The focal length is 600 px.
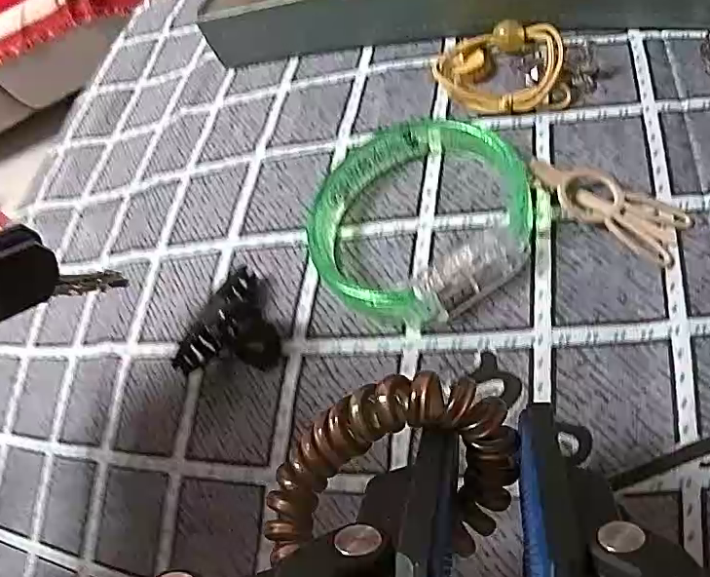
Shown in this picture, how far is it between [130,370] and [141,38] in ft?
0.795

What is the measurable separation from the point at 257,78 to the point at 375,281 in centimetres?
14.3

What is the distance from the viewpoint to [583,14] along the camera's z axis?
0.209 metres

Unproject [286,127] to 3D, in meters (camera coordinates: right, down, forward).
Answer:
(-0.031, -0.068, 0.251)

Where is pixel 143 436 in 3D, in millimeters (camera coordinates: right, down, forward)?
(-78, 52, 203)

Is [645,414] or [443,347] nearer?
[645,414]

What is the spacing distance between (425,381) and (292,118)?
172 mm

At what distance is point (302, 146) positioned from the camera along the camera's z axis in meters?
0.241

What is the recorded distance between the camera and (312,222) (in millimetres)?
202

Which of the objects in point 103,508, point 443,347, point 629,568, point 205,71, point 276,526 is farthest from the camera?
point 205,71

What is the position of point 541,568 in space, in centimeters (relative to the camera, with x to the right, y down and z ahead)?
(2.2, 3.6, 6.8)

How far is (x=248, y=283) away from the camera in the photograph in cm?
21.2

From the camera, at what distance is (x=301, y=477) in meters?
0.124

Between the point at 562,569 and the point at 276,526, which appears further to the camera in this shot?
the point at 276,526

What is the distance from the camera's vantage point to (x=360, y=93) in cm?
24.4

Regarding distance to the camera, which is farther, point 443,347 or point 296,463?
point 443,347

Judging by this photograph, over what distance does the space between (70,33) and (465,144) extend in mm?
1228

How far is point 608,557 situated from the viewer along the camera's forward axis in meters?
0.067

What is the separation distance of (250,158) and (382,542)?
0.202 m

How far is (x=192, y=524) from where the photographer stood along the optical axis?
0.178 m

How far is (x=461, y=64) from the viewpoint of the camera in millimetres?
224

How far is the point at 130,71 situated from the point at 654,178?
308 mm

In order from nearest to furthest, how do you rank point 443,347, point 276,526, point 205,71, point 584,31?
1. point 276,526
2. point 443,347
3. point 584,31
4. point 205,71
